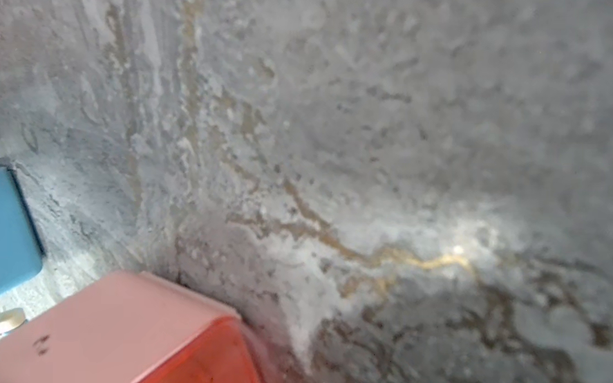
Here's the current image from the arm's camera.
nearest to cam (the spot at (259,317)|the spot at (420,313)) = spot at (420,313)
the spot at (0,73) vs the spot at (345,320) depth delta (mm) = 82
Distance (the spot at (420,313), the spot at (270,205)) (mm) = 34
larger camera distance the spot at (270,205) or the spot at (9,86) = spot at (9,86)
distance from camera to the spot at (439,305) (mm) = 73
the spot at (259,317) distance from the spot at (439,305) (mm) = 50
